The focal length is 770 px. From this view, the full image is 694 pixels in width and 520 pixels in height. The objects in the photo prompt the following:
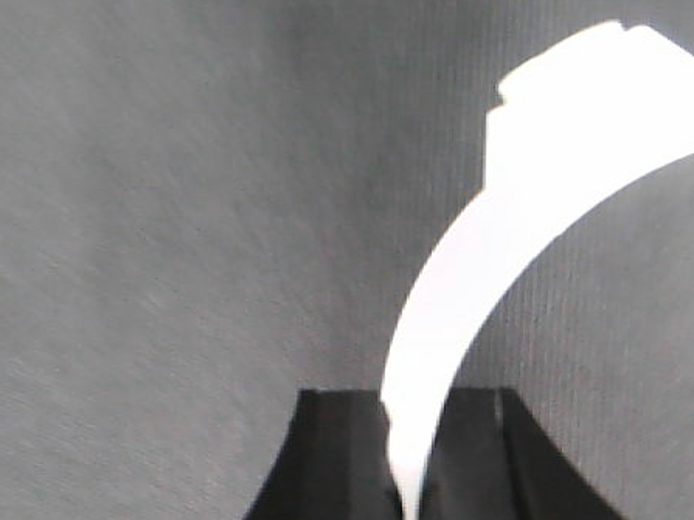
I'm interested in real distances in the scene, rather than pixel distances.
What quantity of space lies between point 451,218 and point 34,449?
14.3cm

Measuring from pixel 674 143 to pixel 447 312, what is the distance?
0.04 meters

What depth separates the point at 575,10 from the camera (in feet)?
0.73

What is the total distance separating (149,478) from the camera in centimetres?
24.1

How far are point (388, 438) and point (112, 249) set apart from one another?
15.8 cm

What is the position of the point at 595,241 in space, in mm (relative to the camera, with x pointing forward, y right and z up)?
(225, 74, 6)

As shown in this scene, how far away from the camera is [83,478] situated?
24.3 centimetres

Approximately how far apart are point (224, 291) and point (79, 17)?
3.58 inches

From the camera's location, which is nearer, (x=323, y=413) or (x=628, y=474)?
(x=323, y=413)

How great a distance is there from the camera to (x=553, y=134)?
0.365 ft

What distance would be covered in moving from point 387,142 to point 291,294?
55 millimetres

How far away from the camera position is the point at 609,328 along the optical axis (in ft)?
0.75

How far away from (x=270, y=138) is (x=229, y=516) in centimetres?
11.5

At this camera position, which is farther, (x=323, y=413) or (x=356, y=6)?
(x=356, y=6)

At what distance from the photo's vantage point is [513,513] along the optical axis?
0.293 ft

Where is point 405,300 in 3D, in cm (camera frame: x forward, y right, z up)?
(23.2, 1.8, -1.2)

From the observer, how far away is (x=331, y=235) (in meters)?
0.23

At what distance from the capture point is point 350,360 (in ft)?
0.77

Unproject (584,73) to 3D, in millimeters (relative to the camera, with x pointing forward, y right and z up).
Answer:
(121, 38, 30)

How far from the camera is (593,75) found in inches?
4.69

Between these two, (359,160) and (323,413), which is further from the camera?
(359,160)
